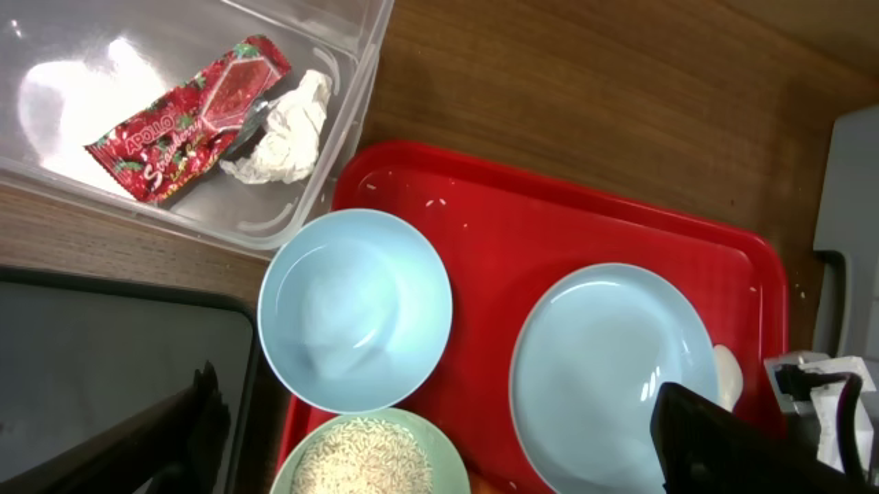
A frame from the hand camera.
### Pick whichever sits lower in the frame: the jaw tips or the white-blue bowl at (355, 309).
the jaw tips

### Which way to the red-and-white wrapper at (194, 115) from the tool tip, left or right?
left

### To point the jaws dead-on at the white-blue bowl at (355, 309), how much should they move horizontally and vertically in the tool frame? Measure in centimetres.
left 5.9 cm / down 10.2 cm

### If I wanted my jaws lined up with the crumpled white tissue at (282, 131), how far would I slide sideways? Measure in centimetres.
left 10.4 cm

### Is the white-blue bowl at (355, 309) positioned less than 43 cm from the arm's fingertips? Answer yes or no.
yes

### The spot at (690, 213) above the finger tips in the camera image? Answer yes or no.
yes

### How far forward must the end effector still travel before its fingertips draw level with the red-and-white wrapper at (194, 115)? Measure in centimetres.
22.9 cm

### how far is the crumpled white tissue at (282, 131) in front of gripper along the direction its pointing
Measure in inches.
8.9 in

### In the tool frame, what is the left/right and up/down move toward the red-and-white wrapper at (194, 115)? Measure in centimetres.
left 16.2 cm / up 2.2 cm

